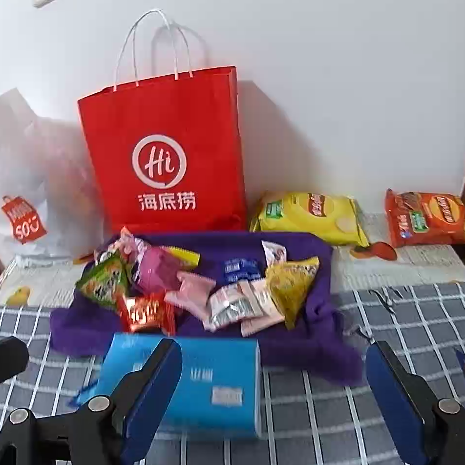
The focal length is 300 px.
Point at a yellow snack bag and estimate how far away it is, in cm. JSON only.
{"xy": [326, 216], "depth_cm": 48.3}
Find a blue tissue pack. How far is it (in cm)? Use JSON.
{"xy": [215, 401], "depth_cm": 22.9}
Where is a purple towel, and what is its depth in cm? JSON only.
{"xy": [82, 328], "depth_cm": 30.8}
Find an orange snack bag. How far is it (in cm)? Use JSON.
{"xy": [418, 218], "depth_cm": 48.4}
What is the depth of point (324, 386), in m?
0.298
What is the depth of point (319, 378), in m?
0.306
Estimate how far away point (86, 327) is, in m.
0.320
